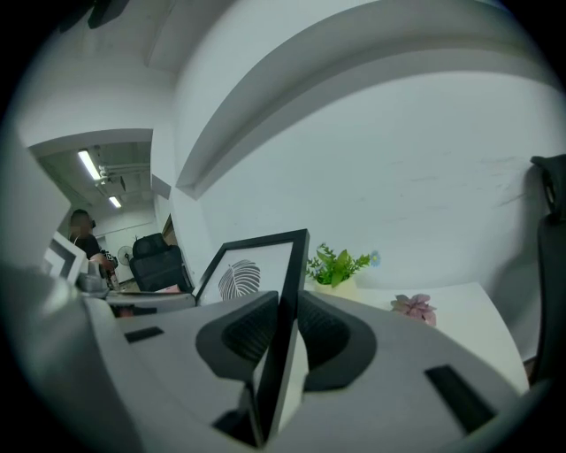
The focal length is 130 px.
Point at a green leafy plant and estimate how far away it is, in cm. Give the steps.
Position in the image: (327, 268)
Endpoints: (332, 286), (340, 252)
Size in pixels = sqrt((340 - 332)^2 + (286 - 252)^2) = 35 px
Real size: about 9.0 cm
Distance from the camera = focal length * real size / size in pixels = 130 * 9.0 / 35 = 33.4 cm
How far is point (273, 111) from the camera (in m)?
0.43
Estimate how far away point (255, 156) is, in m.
0.53
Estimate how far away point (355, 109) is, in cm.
27.9
